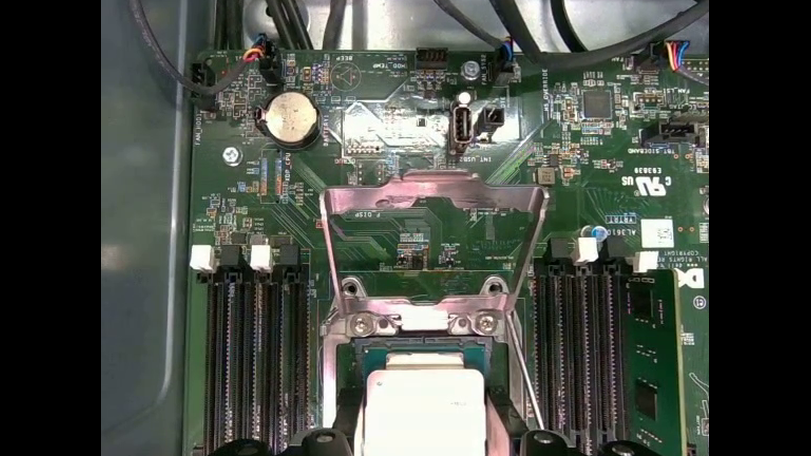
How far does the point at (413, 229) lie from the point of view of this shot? 0.164 m.
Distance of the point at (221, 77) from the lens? 0.166 m.
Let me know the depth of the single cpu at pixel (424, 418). 0.147 m.
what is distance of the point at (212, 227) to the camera 0.161 m.
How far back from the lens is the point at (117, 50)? 0.124 m.
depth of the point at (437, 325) 0.155 m.
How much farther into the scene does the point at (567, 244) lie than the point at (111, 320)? 0.028 m.
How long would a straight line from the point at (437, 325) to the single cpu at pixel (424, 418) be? 0.033 m.
